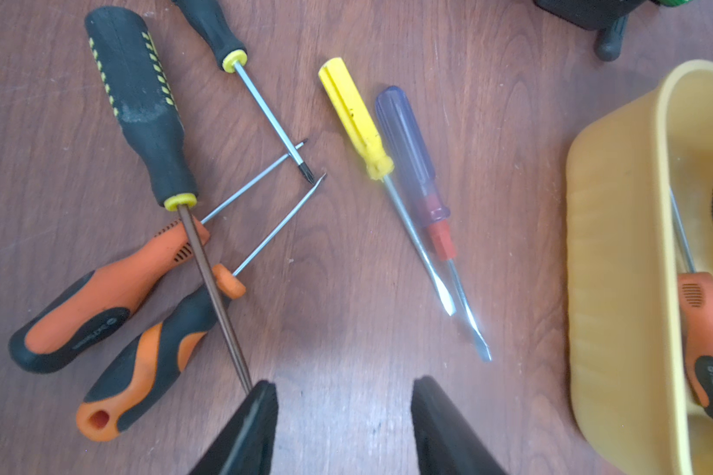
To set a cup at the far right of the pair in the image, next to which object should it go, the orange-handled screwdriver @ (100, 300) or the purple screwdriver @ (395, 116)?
the purple screwdriver
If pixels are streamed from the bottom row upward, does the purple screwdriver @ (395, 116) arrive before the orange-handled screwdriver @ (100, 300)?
no
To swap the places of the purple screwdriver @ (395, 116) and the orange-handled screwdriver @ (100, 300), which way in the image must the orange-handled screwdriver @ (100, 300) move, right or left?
right
